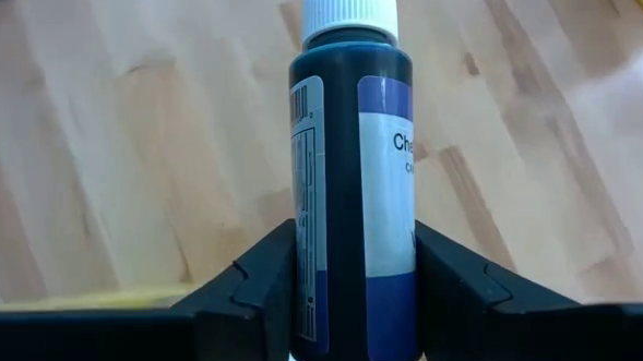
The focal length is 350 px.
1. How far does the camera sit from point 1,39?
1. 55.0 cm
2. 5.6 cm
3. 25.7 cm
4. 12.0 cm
3. 25.7 cm
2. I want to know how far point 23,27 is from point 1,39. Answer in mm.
17 mm.
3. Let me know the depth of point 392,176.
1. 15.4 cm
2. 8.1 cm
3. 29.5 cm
2. 8.1 cm
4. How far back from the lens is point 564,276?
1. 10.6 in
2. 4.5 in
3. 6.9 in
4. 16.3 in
1. 10.6 in
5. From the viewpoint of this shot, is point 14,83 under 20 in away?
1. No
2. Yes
2. Yes
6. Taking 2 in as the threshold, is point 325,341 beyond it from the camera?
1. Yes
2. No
1. Yes
